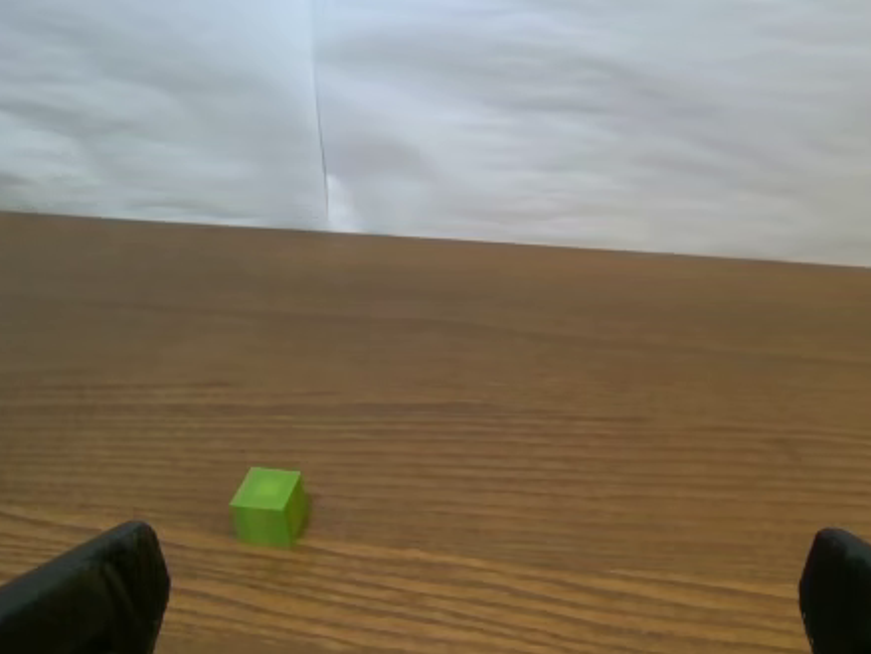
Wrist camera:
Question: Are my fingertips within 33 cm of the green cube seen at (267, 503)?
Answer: Yes

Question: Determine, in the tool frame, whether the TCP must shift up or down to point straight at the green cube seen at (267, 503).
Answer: Down

